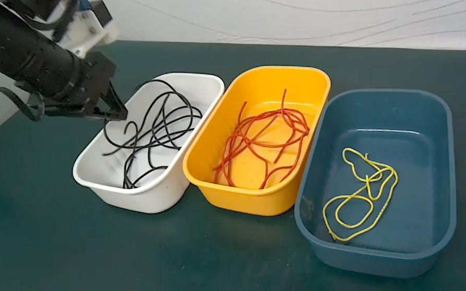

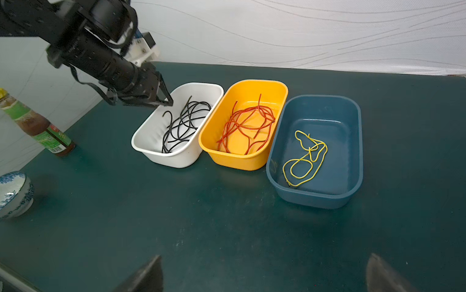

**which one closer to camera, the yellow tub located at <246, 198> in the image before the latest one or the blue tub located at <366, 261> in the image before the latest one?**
the blue tub

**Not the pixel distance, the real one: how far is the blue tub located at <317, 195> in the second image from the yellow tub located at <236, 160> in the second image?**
173 mm

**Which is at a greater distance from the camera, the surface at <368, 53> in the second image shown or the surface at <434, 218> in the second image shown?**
the surface at <368, 53> in the second image shown

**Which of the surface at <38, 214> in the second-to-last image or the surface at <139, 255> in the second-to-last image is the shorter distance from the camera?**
the surface at <139, 255> in the second-to-last image

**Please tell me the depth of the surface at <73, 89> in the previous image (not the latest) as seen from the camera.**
447 mm

